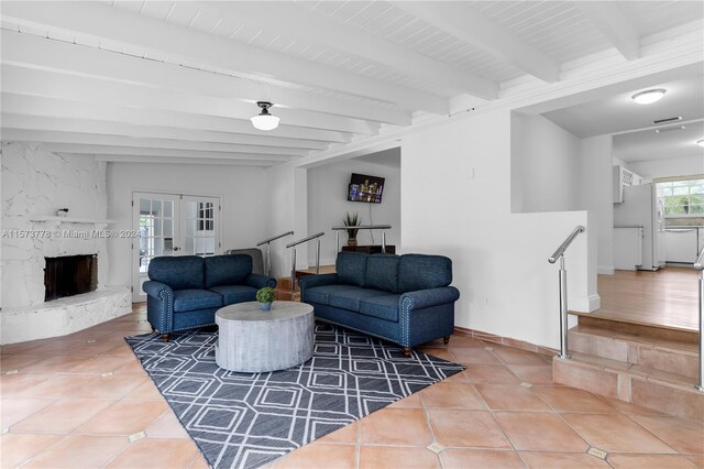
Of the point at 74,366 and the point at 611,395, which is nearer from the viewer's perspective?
the point at 611,395

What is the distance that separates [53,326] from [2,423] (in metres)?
2.48

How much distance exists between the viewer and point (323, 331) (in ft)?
15.1

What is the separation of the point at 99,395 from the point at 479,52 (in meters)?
4.16

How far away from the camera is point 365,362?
3520 millimetres

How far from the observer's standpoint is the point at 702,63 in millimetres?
2895

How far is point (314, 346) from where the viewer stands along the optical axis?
12.8 feet

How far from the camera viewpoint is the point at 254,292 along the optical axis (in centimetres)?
493

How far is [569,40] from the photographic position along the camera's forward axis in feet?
10.2

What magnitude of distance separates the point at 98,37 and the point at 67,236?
369 cm

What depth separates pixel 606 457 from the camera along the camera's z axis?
2068 mm

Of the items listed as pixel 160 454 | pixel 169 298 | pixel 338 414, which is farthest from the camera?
pixel 169 298

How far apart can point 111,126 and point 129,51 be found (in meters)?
1.76

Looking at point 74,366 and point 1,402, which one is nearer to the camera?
point 1,402

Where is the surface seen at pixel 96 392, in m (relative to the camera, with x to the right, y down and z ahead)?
(-1.99, 1.23, 2.93)

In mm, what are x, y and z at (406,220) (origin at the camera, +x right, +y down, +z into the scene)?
(733, -185, 5070)

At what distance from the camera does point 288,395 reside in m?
2.83

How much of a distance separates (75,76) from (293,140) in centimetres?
280

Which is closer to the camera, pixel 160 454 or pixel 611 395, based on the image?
pixel 160 454

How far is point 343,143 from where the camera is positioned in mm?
5816

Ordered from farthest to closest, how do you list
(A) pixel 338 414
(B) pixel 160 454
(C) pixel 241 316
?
1. (C) pixel 241 316
2. (A) pixel 338 414
3. (B) pixel 160 454

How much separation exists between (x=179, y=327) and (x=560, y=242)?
13.6 ft

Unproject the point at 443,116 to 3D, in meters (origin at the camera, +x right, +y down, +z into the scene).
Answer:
(1.09, -1.41, 4.49)
